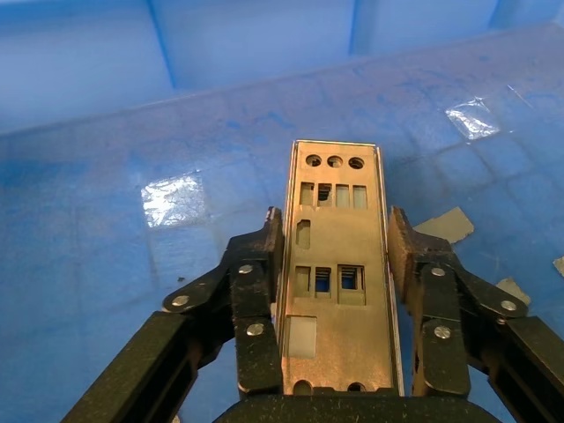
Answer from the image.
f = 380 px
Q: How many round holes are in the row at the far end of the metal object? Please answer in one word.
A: Three
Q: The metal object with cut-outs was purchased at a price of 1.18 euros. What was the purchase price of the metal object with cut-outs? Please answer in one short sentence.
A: The purchase price of the metal object was 1.18 euros.
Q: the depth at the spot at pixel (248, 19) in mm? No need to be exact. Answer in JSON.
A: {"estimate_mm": 257}
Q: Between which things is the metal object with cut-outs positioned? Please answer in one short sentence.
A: It is positioned between the two black jaws of the gripper.
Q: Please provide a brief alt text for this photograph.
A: Gripper holding a perforated metal part above a blue surface
